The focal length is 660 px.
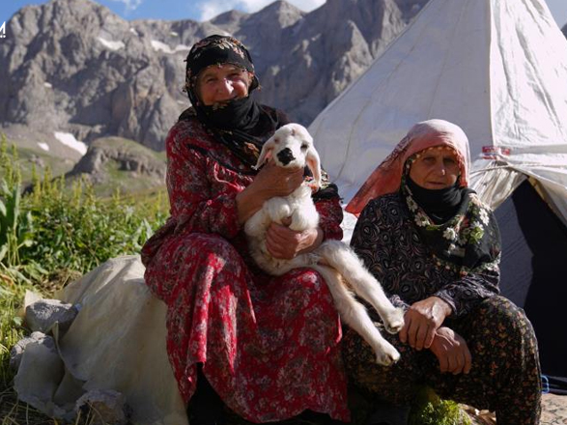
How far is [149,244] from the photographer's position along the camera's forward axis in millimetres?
2582

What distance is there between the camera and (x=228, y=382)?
2.19 metres

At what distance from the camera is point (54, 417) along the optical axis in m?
2.43

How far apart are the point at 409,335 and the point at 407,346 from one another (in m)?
0.05

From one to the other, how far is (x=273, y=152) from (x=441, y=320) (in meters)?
0.82

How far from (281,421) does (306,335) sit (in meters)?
0.32

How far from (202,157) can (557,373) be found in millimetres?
2250

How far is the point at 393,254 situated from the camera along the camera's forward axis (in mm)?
2507

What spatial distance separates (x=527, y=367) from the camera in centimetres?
223

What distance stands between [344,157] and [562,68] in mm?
1659

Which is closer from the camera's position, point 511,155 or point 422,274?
point 422,274

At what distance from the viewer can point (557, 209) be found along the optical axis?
4.08m

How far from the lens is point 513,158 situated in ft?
13.6

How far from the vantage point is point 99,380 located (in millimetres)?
2634

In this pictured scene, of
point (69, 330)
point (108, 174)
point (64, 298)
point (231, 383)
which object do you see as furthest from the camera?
point (108, 174)

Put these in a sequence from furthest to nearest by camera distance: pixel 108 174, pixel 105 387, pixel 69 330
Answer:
pixel 108 174 → pixel 69 330 → pixel 105 387

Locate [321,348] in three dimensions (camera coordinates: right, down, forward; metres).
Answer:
(0.13, 0.46, 2.26)

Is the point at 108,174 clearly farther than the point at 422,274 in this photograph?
Yes

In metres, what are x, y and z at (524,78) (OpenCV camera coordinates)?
(1.64, -0.91, 4.59)

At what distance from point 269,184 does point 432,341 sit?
77 centimetres

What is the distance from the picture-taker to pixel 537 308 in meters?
3.88

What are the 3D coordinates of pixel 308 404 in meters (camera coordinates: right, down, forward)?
(0.08, 0.64, 2.21)

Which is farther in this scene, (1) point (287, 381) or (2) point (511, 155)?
(2) point (511, 155)
